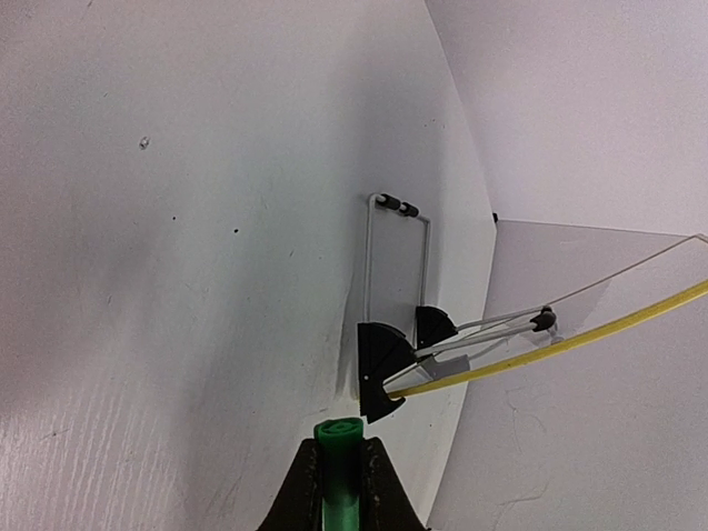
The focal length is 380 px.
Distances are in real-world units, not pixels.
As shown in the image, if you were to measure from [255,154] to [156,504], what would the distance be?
188 millimetres

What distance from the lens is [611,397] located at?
63.2 cm

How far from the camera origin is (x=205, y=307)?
170 millimetres

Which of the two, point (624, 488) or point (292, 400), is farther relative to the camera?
point (624, 488)

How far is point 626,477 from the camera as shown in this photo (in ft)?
1.80

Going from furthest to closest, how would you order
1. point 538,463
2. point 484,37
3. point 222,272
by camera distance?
point 538,463 > point 484,37 > point 222,272

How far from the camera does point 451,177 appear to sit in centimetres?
50.5

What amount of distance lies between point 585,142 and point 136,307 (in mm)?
702

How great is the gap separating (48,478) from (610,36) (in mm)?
666

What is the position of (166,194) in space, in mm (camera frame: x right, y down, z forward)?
(-80, -30, 145)

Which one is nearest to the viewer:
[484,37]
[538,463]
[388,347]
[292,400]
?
[292,400]

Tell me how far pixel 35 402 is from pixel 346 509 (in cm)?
11.6

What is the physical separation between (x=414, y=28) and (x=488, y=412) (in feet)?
2.38

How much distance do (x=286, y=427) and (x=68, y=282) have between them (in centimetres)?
16.7

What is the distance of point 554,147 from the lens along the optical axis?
0.61m

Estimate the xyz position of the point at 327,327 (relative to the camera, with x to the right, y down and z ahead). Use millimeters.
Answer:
(-19, 43, 263)

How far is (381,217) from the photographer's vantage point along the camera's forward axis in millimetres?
321

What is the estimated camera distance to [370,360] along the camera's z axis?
267mm

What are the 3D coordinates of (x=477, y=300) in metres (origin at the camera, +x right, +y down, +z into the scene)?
(0.243, 0.069, 0.719)

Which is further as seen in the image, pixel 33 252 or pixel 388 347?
pixel 388 347

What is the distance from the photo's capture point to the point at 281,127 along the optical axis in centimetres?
20.3

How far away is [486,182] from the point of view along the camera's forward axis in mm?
780

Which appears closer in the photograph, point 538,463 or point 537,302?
point 538,463
